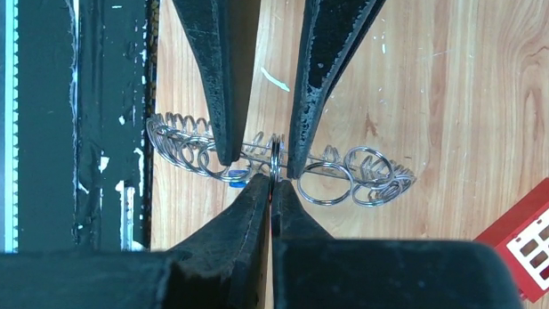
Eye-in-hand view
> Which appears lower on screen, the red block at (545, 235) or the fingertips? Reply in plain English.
In the photo, the red block at (545, 235) appears lower than the fingertips.
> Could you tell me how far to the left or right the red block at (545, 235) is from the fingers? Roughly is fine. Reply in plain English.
Seen from the wrist camera, the red block at (545, 235) is offset from the fingertips by 0.24 metres to the right.
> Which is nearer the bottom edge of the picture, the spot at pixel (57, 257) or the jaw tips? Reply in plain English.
The spot at pixel (57, 257) is closer to the bottom edge than the jaw tips.
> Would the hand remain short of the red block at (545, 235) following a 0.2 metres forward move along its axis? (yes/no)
no
